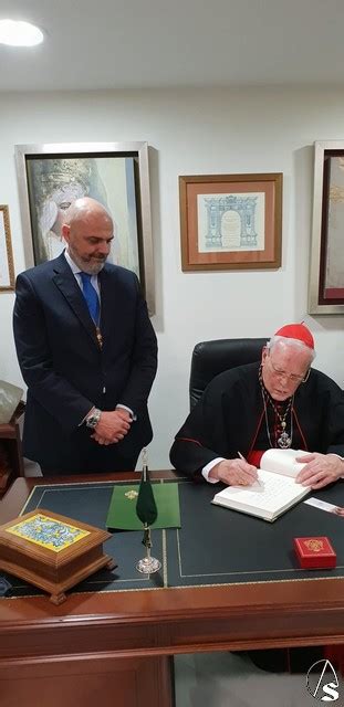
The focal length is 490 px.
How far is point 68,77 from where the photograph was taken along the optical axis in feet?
7.02

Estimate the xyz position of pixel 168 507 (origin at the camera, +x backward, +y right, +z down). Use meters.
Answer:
(-1.36, -0.01, 0.43)

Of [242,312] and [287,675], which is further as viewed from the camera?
[242,312]

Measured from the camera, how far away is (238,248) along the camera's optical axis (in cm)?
247

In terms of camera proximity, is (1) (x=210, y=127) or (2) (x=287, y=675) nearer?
(2) (x=287, y=675)

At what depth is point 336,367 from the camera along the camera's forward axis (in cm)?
264

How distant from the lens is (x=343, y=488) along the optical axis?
147 cm

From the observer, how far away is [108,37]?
175cm

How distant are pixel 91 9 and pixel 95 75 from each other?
585 millimetres

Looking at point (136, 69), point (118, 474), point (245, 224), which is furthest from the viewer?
point (245, 224)

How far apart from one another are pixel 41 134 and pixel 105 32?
2.47 feet

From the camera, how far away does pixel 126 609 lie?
38.9 inches

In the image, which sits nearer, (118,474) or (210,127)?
(118,474)

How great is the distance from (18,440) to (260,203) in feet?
5.37

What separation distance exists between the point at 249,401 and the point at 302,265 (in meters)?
1.07

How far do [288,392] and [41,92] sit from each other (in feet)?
5.94

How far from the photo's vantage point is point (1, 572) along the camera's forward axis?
1.11m

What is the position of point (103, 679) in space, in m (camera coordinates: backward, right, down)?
(-1.02, -0.14, 0.68)

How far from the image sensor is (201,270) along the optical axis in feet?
8.20

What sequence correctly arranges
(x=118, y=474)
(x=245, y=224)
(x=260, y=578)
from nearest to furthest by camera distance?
(x=260, y=578), (x=118, y=474), (x=245, y=224)

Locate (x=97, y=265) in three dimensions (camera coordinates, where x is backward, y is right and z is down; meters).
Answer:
(-1.76, -0.27, -0.32)

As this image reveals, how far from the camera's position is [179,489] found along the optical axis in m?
1.48

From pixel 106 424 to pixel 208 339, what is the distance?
1054 mm
